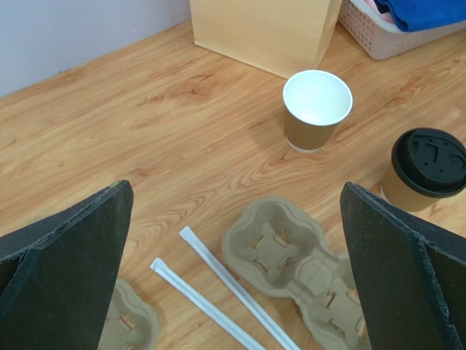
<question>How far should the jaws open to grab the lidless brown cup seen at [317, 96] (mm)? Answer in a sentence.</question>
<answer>The physical width of the lidless brown cup seen at [317, 96] comes out to 83 millimetres.</answer>
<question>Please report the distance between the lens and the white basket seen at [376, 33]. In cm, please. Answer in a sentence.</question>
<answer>Along the camera's viewing axis, the white basket seen at [376, 33] is 57.1 centimetres out.</answer>
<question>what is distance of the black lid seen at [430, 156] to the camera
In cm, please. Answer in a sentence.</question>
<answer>The black lid seen at [430, 156] has a depth from the camera of 41.9 centimetres.</answer>
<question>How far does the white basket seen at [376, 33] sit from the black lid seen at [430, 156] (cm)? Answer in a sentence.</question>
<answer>The estimated distance from the white basket seen at [376, 33] to the black lid seen at [430, 156] is 24.0 centimetres.</answer>
